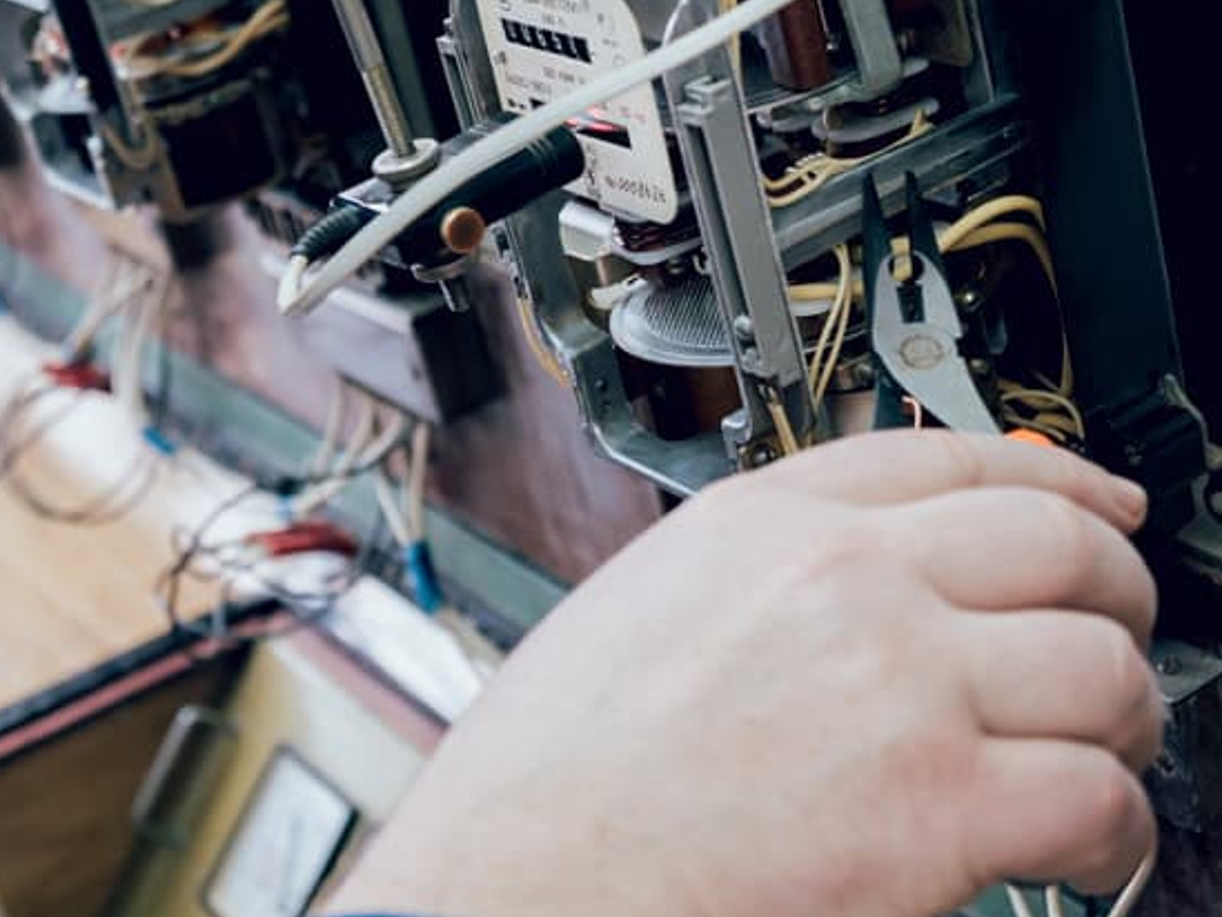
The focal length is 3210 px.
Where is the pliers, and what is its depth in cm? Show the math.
Location: (915, 323)
Endpoints: (873, 185), (947, 426)
Apparent span = √((947 − 873)² + (426 − 185)²) = 252 px
Real span ≈ 6.3 cm
Distance from the camera = focal length × real span / apparent span = 3210 × 6.3 / 252 = 80.2 cm
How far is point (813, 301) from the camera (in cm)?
81.2
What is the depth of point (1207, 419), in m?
0.880
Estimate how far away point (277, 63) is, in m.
1.328
